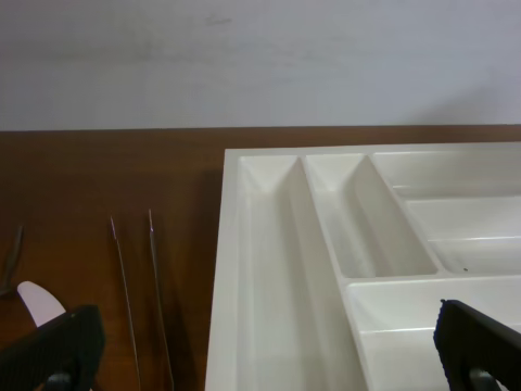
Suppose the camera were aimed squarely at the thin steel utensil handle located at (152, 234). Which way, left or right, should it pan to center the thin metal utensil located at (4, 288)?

Left

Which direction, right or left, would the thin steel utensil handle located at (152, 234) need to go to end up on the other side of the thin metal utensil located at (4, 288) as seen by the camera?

Left

